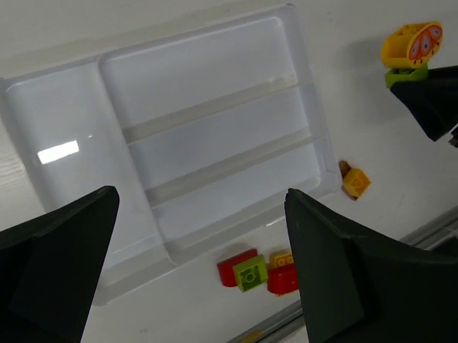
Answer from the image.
From the camera's view, does the yellow lego @ (280, 258) add to the count of things on the gripper's right side?

Yes

Should the gripper head left in the camera's view if it wants to get sideways closer to the yellow lego @ (280, 258)?

No

